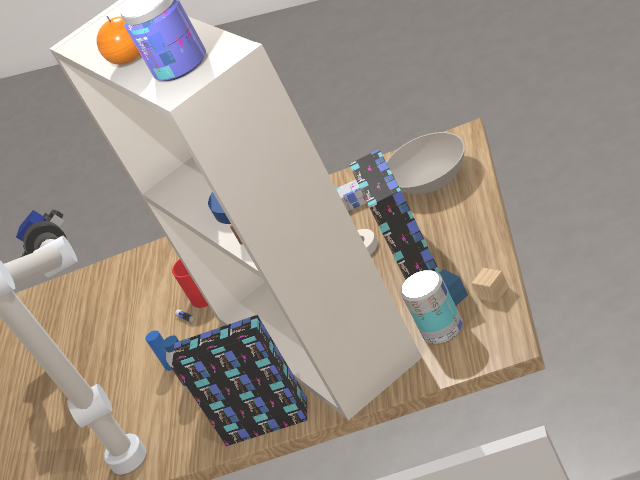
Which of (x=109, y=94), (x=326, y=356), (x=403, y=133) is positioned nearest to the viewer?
(x=326, y=356)

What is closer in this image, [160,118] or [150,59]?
[150,59]

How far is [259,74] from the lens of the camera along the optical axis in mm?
1896

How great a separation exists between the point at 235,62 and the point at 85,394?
0.68 meters

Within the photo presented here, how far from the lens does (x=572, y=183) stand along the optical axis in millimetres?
3848

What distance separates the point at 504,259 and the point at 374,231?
32.3 centimetres

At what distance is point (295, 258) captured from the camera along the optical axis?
6.663ft

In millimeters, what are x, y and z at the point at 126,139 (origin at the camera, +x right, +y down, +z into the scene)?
(-339, -176, 2313)

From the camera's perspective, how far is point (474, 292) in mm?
2311

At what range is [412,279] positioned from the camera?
222.6 centimetres

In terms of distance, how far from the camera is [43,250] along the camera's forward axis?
2.27 metres

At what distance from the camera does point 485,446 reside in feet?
5.67

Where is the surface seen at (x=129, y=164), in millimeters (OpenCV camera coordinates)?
(-336, -133, 2331)

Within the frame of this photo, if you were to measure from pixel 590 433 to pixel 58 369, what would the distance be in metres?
1.43

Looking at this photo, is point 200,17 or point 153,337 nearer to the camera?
point 153,337

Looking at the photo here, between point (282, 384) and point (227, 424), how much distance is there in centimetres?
13.1

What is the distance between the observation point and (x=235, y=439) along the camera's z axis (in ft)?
7.41
